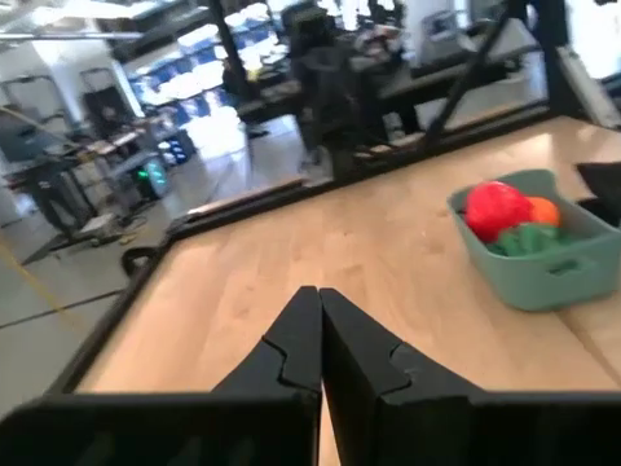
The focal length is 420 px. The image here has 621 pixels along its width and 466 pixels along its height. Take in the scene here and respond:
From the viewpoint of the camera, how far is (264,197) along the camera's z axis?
2.783 ft

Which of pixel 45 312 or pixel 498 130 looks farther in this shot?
pixel 45 312

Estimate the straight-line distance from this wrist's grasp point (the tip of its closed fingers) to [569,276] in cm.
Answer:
27.8

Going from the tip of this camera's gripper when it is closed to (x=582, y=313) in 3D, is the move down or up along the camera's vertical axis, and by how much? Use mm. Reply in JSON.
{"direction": "down", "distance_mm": 42}

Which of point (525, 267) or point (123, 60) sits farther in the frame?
point (123, 60)

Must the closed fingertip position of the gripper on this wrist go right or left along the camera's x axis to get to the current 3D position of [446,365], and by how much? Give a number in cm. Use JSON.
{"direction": "right", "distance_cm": 10.2}

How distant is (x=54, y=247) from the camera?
480.3 centimetres

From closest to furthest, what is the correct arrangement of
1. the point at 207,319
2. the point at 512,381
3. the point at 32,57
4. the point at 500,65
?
the point at 512,381 → the point at 207,319 → the point at 500,65 → the point at 32,57

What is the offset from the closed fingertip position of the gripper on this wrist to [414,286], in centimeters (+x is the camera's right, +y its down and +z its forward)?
(10.3, 3.5, 32.5)

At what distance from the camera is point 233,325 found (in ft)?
1.595

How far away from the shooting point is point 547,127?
69.2 cm

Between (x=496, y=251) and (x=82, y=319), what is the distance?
10.410 feet

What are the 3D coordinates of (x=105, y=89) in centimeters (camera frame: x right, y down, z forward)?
(-245.7, -171.3, 485.6)

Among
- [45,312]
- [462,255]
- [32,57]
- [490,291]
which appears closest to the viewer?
[490,291]

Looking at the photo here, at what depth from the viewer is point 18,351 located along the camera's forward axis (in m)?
2.783

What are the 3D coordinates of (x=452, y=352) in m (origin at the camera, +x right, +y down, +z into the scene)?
(0.112, 0.095, 0.338)

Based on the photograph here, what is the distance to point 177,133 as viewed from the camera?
5.103 m

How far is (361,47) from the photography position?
575mm

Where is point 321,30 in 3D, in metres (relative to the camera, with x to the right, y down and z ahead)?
(0.014, -0.273, 0.566)

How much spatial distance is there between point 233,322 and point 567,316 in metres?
0.331

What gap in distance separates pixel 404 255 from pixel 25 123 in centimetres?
517.3

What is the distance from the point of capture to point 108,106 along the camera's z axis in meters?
4.799

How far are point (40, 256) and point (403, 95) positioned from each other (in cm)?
515.5

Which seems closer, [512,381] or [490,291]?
[512,381]

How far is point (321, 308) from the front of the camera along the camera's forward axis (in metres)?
0.092

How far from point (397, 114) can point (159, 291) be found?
811 mm
